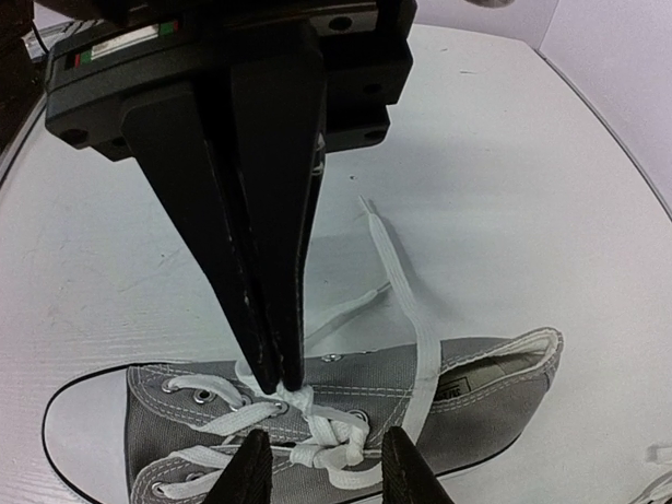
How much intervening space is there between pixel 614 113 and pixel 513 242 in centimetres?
39.5

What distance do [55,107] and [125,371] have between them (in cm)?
12.5

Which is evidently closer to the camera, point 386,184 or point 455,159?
point 386,184

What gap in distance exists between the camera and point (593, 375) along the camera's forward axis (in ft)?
0.686

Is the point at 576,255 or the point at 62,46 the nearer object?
the point at 62,46

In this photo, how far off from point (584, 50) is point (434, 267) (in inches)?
21.33

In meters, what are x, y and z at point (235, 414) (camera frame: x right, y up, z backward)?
(-0.039, -0.064, -0.136)

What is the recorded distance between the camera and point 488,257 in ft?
0.843

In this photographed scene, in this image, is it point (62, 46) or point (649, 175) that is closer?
point (62, 46)

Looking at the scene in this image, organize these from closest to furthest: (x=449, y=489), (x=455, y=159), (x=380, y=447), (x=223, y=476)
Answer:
(x=223, y=476) → (x=380, y=447) → (x=449, y=489) → (x=455, y=159)

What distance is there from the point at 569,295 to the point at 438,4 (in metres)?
0.509

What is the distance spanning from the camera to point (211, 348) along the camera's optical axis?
20.3cm

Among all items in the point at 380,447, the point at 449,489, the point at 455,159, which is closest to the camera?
the point at 380,447

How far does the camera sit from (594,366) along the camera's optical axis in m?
0.213

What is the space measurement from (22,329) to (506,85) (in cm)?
55.2

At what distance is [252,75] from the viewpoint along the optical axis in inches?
2.81

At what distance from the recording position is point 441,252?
0.256 m

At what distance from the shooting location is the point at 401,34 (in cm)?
9.0

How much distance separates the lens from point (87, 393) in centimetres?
13.9

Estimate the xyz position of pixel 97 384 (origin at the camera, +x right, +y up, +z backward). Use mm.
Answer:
(-110, -61, -143)

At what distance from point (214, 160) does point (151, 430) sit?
0.121 metres

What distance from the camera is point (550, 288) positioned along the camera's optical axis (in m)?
0.246

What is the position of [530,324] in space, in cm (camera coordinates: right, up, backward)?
(13.1, -4.8, -22.9)
